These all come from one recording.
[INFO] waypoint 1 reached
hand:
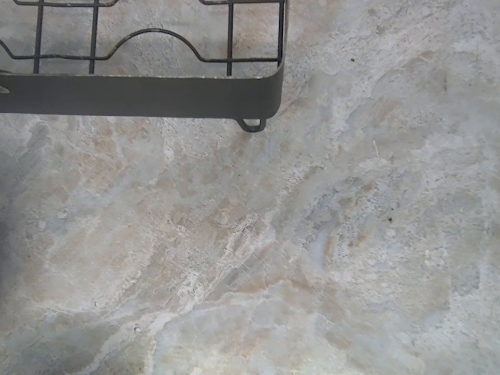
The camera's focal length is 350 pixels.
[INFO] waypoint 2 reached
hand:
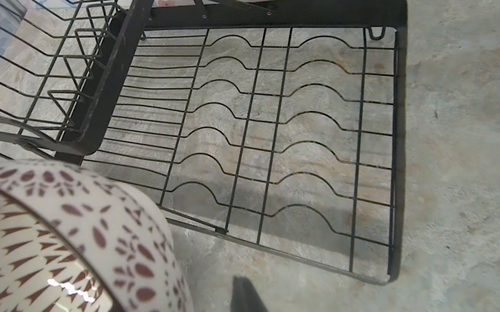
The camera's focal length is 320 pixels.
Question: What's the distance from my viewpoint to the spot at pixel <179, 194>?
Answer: 0.423 m.

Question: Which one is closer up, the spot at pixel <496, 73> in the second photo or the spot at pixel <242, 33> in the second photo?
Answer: The spot at pixel <496, 73> in the second photo.

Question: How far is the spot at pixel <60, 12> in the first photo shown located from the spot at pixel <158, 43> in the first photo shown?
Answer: 0.076 m.

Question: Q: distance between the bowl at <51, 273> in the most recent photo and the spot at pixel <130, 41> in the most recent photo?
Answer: 0.163 m.

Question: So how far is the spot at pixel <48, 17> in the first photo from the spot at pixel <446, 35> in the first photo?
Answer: 0.282 m.

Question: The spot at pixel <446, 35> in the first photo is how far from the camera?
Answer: 0.255 m.

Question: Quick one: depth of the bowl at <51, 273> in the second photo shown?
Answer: 0.146 m.

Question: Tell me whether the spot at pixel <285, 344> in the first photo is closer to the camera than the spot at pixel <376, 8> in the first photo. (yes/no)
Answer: Yes.

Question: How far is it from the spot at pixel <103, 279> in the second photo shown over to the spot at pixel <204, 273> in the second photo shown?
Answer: 0.335 m.

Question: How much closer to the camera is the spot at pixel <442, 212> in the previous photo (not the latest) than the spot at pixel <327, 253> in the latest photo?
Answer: 0.141 m.

